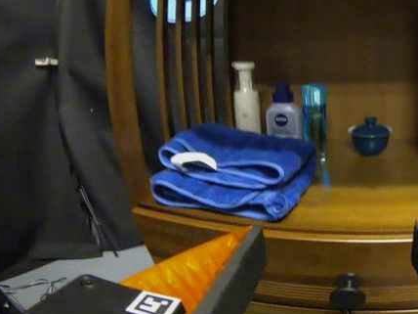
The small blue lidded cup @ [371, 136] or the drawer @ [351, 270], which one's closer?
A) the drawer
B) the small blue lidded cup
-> A
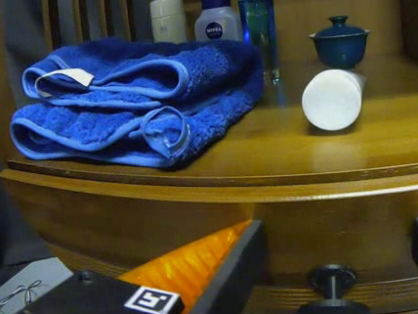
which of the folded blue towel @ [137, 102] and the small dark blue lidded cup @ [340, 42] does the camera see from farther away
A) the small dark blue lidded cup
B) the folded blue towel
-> A
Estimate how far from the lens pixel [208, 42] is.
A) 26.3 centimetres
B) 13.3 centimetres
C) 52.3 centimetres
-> A
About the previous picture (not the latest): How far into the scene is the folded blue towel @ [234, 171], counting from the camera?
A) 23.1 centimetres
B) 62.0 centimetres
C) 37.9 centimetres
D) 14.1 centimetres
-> C
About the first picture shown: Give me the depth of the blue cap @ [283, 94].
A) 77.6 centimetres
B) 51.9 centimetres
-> B
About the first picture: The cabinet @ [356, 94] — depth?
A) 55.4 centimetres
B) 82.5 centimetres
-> A
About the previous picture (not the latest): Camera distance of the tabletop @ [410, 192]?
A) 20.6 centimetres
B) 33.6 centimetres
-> B
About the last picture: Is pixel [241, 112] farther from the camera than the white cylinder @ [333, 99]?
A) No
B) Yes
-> B
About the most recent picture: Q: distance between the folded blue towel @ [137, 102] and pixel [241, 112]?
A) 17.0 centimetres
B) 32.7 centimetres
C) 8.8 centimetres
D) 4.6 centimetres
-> C
